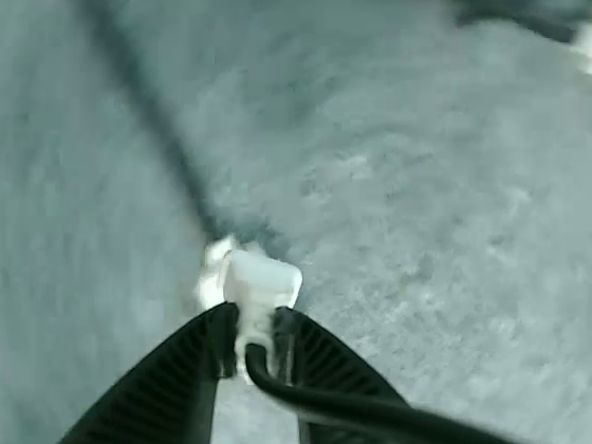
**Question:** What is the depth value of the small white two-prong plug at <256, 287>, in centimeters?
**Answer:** ~14.6cm

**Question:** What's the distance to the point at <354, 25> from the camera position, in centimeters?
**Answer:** ~18.6cm

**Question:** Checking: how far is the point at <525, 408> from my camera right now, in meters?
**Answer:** ~0.245m

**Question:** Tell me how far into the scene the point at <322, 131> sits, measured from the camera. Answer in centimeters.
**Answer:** ~19.4cm

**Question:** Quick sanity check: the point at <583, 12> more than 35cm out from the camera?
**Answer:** no

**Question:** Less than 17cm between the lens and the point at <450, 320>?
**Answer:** no

